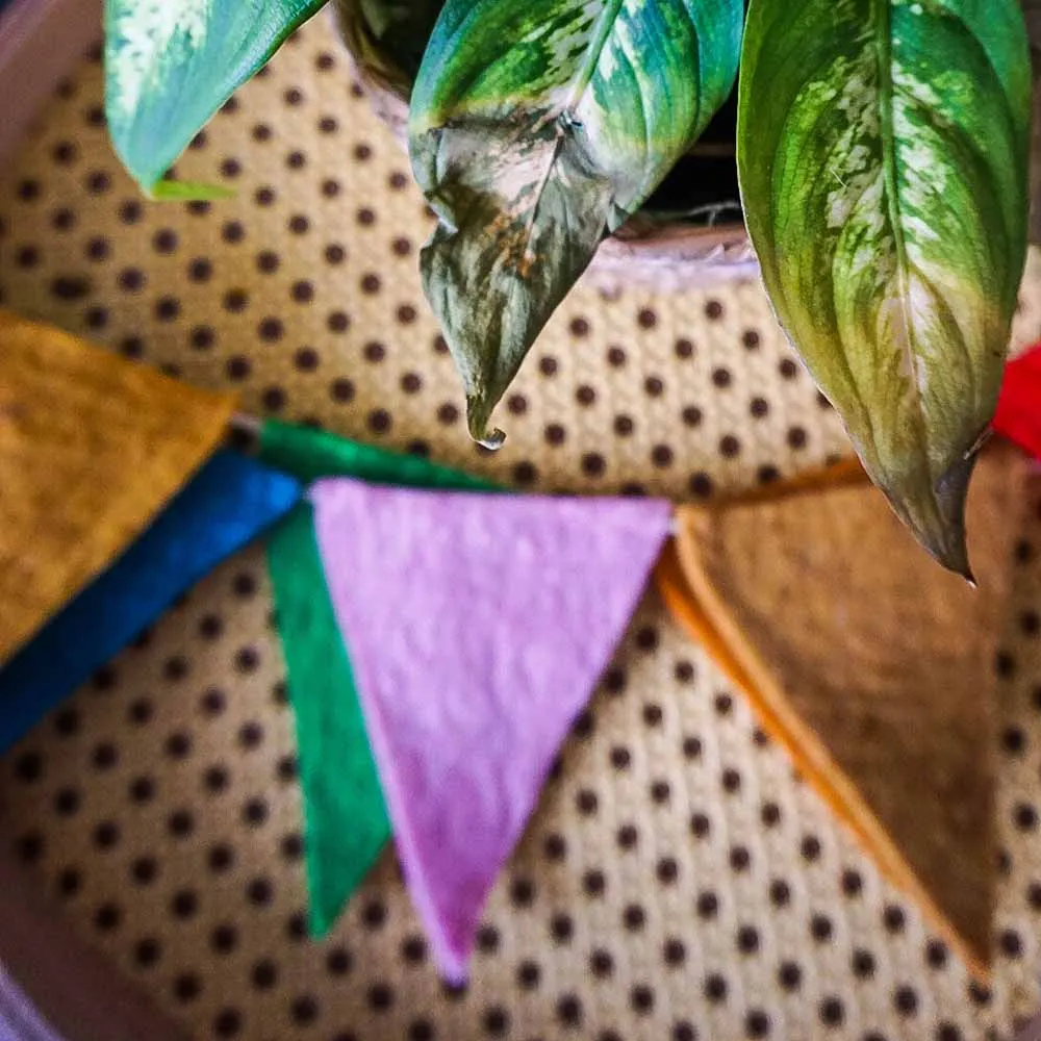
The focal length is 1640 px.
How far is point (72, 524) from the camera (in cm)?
32.5
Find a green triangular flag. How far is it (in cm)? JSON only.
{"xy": [327, 667], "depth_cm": 34.1}
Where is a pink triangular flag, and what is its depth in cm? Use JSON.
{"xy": [474, 662], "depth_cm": 33.5}
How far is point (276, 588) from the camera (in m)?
0.344
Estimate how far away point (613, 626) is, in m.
0.334
